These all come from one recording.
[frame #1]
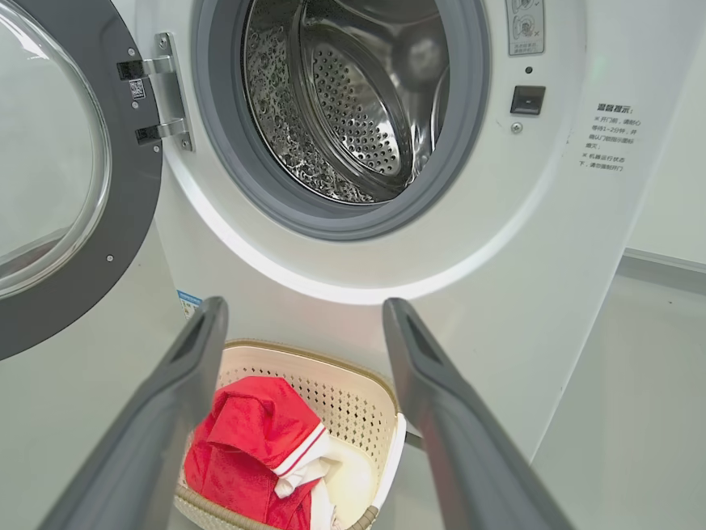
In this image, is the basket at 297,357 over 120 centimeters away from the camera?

no

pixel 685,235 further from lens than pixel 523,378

yes

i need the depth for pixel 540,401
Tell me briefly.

Depth: 43 centimeters.

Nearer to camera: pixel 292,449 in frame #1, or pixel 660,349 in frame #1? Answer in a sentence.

Pixel 292,449 in frame #1 is closer to the camera.

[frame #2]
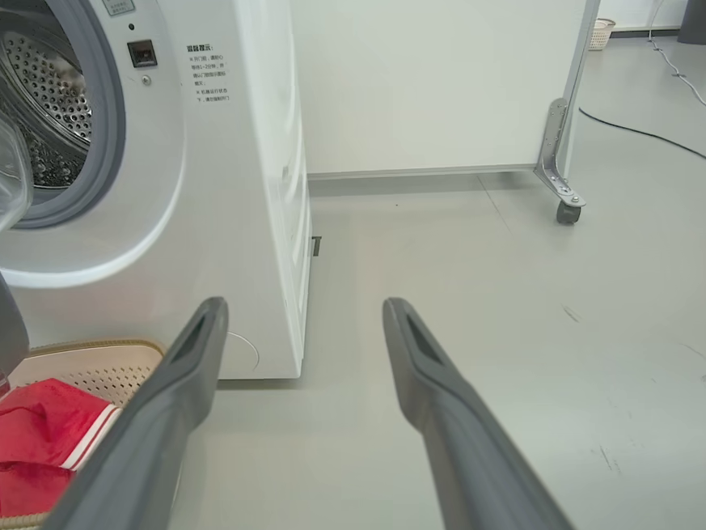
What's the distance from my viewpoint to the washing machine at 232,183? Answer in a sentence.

The depth is 38 centimeters.

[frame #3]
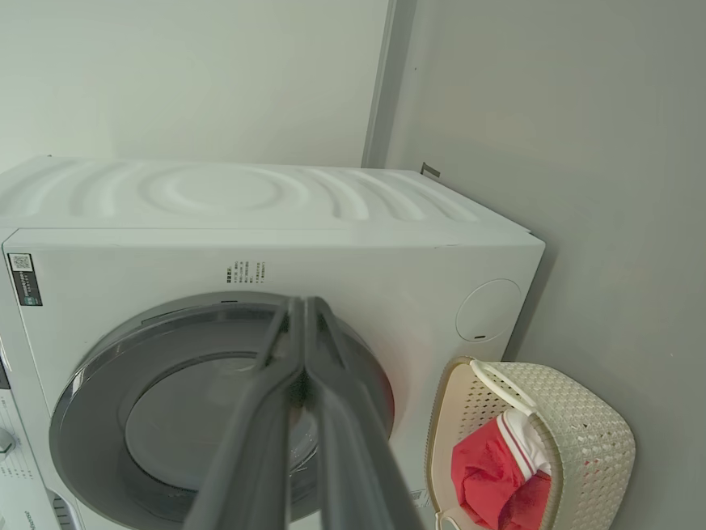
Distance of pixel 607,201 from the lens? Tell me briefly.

Somewhere near 52 centimeters.

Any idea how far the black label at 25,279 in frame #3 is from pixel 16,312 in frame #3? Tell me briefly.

Just about 5 centimeters.

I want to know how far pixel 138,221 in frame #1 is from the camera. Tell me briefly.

Depth: 45 centimeters.

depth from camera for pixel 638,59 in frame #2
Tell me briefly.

Approximately 230 centimeters.

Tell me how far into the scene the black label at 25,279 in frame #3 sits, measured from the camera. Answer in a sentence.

I'd say 38 centimeters.

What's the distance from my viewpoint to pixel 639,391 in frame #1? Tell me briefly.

Somewhere near 68 centimeters.

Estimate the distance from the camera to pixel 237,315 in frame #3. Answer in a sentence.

I'd say 42 centimeters.

